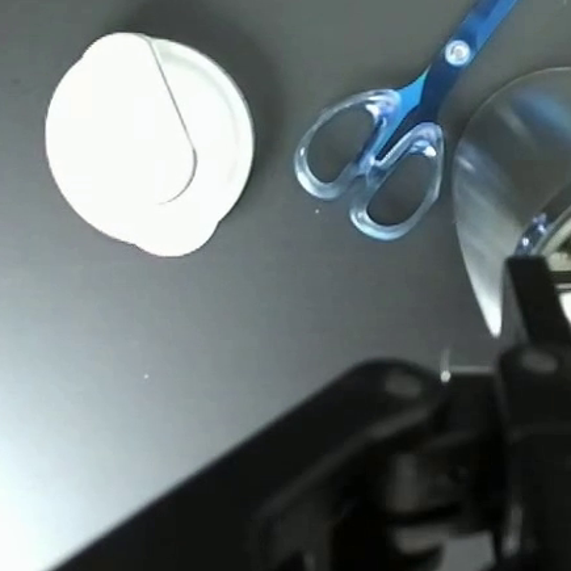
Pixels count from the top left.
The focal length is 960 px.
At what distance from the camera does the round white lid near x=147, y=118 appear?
403 mm, roughly.
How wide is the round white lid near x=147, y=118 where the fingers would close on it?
Maybe 88 mm.
